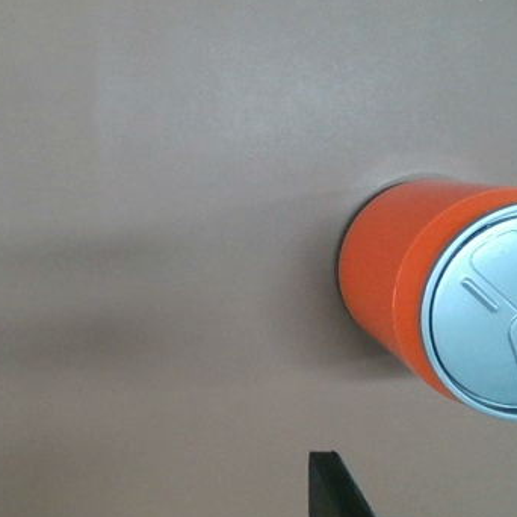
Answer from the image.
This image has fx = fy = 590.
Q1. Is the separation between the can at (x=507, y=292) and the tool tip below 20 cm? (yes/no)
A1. no

